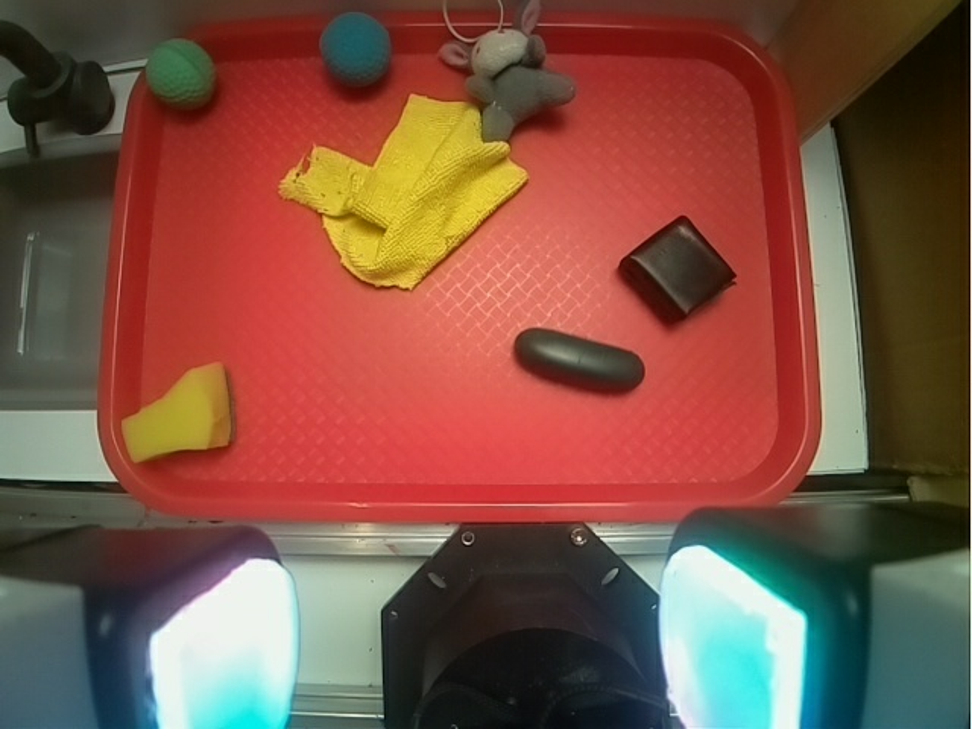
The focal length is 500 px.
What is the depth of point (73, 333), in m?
0.32
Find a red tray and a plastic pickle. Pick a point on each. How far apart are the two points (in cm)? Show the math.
Red tray: pixel (456, 471), depth ≈ 29.5 cm
Plastic pickle: pixel (579, 360), depth ≈ 28.2 cm
Difference across the image ≈ 9.5 cm
Depth difference = 29.5 - 28.2 = 1.3 cm
Distance = √(difference across the image² + depth difference²) = √(9.5² + 1.3²) = 9.6 cm
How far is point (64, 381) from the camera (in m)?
0.32
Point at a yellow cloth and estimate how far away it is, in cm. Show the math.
Location: (407, 198)
Edges: (333, 246), (479, 113)
Size in the image = √((479 - 333)² + (246 - 113)²) = 197 px
Real size ≈ 11.7 cm
Depth = focal length × real size / size in the image = 500 × 11.7 / 197 = 29.7 cm
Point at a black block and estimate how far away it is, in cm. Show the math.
Location: (678, 269)
Edges: (648, 238), (704, 303)
Size in the image = √((704 - 648)² + (303 - 238)²) = 86 px
Real size ≈ 4.8 cm
Depth = focal length × real size / size in the image = 500 × 4.8 / 86 = 27.9 cm
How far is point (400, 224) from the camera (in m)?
0.29
